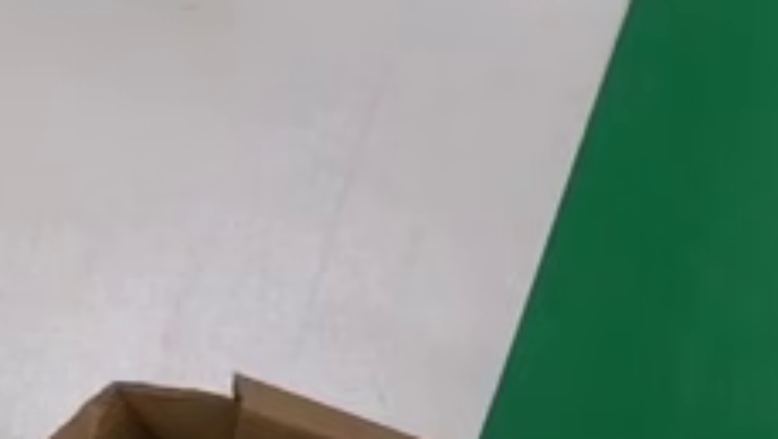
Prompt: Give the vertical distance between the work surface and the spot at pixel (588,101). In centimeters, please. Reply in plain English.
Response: It's 0.0 cm up.

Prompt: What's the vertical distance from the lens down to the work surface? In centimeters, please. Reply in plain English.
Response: The camera is at 26.4 cm.

